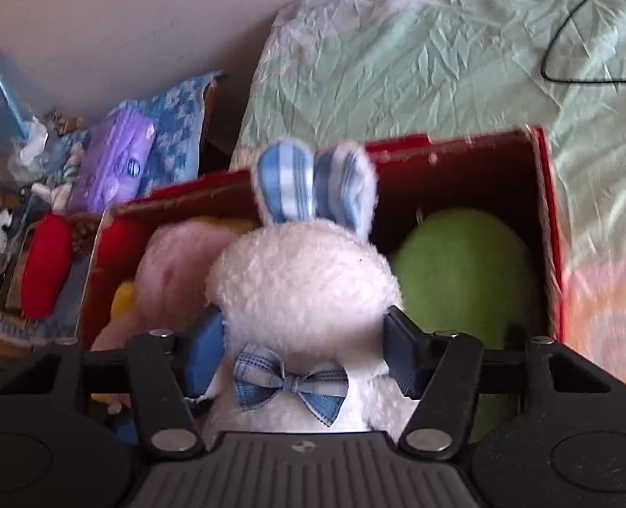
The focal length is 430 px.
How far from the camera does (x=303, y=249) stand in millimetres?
129

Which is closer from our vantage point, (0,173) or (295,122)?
(295,122)

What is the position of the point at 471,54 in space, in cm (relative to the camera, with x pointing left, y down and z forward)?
(-14.4, -17.5, 34.2)

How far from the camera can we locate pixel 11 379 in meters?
0.07

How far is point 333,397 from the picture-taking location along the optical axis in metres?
0.12

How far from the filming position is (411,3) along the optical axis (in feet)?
1.30

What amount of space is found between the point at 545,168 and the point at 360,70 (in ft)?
0.96

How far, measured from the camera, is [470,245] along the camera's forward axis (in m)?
0.17

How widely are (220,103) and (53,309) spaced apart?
0.41m

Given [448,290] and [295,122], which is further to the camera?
[295,122]

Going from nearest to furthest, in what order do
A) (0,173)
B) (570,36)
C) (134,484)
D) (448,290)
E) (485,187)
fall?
(134,484) < (448,290) < (485,187) < (570,36) < (0,173)

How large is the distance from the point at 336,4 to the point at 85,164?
1.288 ft

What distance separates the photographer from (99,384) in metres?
0.08

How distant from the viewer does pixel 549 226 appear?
0.478ft

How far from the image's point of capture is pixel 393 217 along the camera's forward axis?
9.28 inches

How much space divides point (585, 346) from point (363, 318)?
0.630 feet

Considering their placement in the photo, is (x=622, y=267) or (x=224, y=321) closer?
(x=224, y=321)

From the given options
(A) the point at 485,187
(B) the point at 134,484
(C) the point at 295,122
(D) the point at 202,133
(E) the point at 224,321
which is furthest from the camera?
(D) the point at 202,133

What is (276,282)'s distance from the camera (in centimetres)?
12.6

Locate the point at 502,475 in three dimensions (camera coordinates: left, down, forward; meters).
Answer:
(-0.027, 0.032, 0.052)

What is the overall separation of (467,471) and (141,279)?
173mm

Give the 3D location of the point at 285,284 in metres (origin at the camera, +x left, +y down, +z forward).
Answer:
(0.008, 0.009, 0.125)

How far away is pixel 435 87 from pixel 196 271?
0.28m
